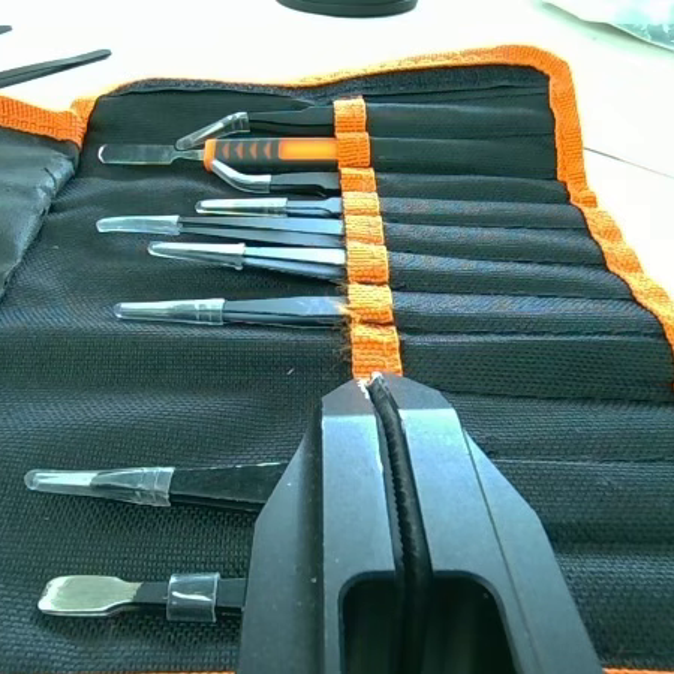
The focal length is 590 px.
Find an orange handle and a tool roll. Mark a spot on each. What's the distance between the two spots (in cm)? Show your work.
Orange handle: pixel (252, 153), depth ≈ 18.9 cm
Tool roll: pixel (496, 291), depth ≈ 14.5 cm
Difference in the image plane ≈ 8.1 cm
Depth difference = 18.9 - 14.5 = 4.4 cm
Straight-line distance = sqrt(difference in the image plane^2 + depth difference^2) = sqrt(8.1^2 + 4.4^2) = 9.2 cm
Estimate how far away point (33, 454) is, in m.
0.111
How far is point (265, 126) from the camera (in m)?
0.198
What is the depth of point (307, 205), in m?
0.172
